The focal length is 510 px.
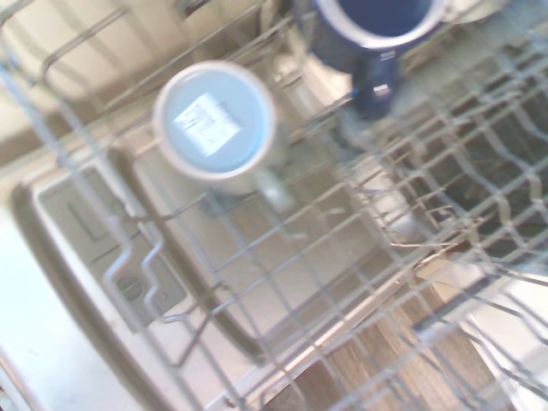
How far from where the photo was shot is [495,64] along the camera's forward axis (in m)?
0.428

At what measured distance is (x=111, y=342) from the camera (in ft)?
1.996

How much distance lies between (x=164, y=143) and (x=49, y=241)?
35.5cm

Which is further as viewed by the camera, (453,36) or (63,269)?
(63,269)

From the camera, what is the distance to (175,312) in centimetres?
63.1

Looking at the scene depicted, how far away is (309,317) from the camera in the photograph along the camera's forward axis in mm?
695

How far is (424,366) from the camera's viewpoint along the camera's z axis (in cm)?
105.0

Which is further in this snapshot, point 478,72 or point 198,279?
point 198,279

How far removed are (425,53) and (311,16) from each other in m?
0.125

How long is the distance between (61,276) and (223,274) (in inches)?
7.76

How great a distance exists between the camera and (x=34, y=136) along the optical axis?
657 mm

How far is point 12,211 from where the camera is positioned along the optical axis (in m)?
0.604

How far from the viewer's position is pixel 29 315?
593 millimetres

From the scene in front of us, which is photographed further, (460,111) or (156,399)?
(156,399)

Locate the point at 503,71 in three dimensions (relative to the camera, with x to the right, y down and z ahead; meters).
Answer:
(0.175, -0.108, 0.410)

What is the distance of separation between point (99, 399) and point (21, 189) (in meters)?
0.264

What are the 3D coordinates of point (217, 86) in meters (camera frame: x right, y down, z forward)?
(-0.041, -0.078, 0.329)

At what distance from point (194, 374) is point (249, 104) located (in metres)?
0.427

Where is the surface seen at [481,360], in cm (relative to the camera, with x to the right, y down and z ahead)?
(41.7, 31.6, 107.9)

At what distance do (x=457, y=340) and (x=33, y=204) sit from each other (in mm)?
852

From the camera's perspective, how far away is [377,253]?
0.715m
